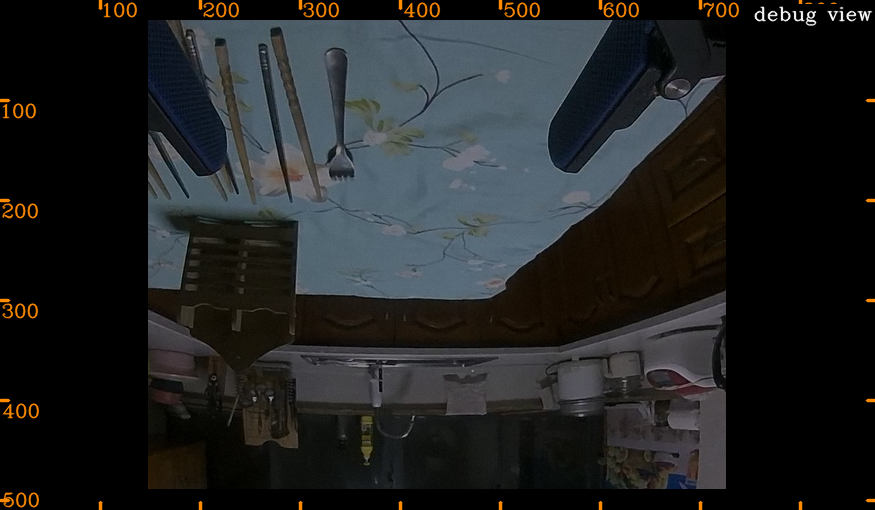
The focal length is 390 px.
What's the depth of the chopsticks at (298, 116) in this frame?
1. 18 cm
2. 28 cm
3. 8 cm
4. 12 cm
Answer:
2
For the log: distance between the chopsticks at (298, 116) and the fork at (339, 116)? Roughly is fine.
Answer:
3 cm
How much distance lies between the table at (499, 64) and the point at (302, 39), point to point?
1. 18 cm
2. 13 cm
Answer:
2
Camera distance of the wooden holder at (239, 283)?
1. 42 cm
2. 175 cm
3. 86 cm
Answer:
1
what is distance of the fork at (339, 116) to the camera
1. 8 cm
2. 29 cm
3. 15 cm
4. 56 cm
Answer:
2
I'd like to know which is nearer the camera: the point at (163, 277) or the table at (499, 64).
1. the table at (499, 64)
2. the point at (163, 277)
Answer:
1
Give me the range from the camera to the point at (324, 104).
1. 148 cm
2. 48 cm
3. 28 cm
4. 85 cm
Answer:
3
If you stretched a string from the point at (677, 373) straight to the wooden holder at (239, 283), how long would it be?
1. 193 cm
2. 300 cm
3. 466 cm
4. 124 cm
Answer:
4
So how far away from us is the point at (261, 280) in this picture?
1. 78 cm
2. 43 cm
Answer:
2
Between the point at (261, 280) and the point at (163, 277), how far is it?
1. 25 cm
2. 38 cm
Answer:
2
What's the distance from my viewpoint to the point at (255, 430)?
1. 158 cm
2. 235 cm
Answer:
1
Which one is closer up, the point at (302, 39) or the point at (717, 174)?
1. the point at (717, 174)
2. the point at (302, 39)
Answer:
2
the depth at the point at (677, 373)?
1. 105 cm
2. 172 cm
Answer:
1
